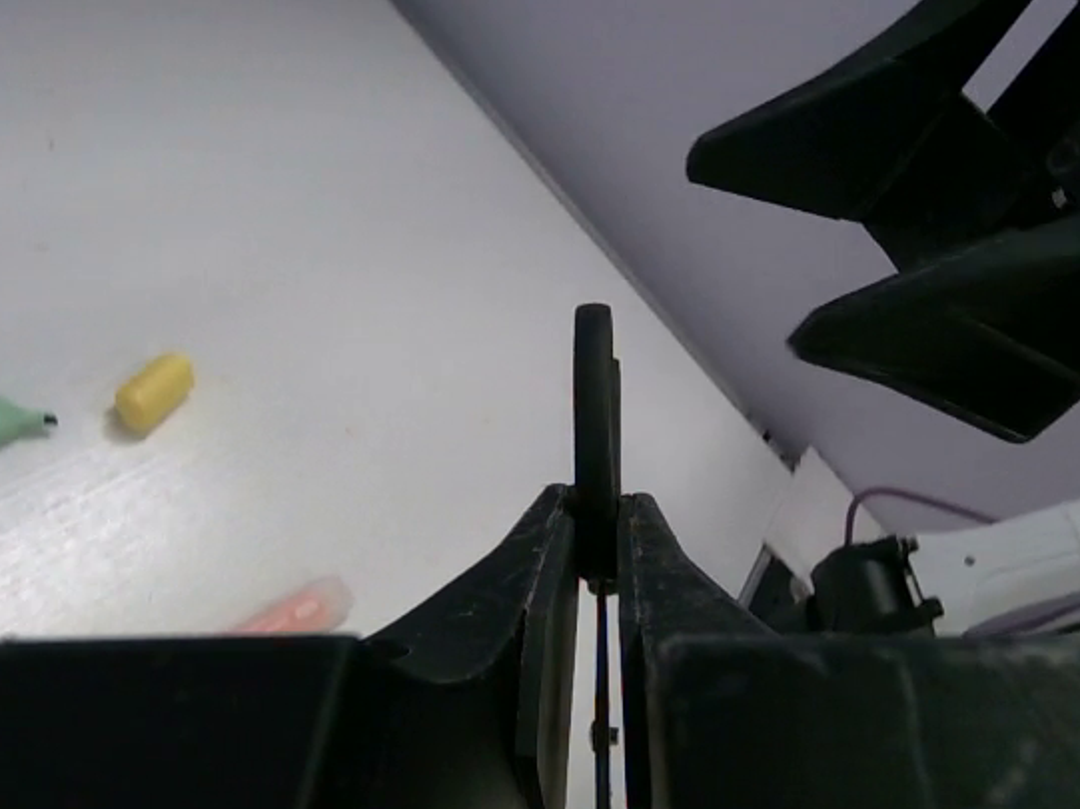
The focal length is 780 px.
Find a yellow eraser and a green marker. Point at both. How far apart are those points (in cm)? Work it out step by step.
Yellow eraser: pixel (160, 386), depth ≈ 38.7 cm
Green marker: pixel (10, 422), depth ≈ 34.1 cm
Gap across the image ≈ 4.3 cm
Depth gap = 38.7 - 34.1 = 4.6 cm
Straight-line distance = sqrt(gap across the image^2 + depth gap^2) = sqrt(4.3^2 + 4.6^2) = 6.3 cm
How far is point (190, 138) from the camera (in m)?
0.51
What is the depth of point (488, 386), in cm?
57.6
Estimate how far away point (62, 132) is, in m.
0.45
